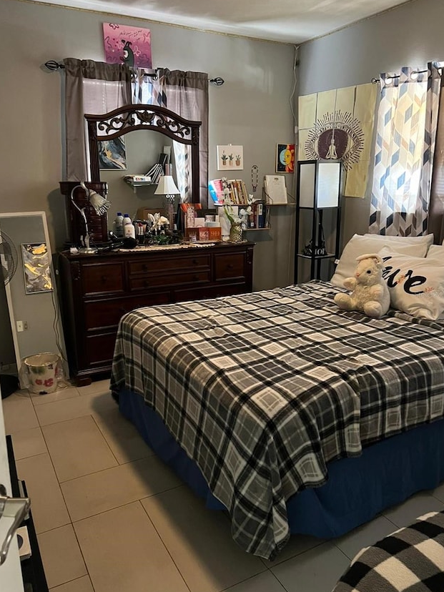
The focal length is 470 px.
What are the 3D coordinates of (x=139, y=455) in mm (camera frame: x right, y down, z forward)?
(-443, 853, 2487)

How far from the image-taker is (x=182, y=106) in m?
3.76

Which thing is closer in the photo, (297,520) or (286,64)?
(297,520)

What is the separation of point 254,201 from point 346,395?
2.67 m

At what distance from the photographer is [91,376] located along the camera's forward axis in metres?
3.36

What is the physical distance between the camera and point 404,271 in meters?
2.72

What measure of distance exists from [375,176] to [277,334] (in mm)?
1932

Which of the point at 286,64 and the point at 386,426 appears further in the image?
the point at 286,64

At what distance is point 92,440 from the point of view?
2631 millimetres

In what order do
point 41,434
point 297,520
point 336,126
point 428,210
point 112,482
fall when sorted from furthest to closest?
point 336,126, point 428,210, point 41,434, point 112,482, point 297,520

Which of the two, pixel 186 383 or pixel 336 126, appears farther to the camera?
pixel 336 126

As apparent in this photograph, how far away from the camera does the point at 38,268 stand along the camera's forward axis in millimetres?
3346

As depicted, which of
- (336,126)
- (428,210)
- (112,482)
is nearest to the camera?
(112,482)

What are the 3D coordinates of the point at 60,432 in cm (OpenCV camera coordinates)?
(-94, 80, 272)

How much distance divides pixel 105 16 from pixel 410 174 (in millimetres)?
2505

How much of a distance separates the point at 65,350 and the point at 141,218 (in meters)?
1.19

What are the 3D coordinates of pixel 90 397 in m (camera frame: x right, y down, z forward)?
(-0.89, 0.69, 3.17)

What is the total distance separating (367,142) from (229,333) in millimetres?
2227

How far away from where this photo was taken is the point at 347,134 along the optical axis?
3843mm

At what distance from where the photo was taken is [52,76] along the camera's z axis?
3.33 m

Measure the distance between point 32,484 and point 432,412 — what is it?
191 cm

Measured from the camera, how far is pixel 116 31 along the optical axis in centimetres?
344

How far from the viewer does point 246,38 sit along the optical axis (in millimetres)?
3978
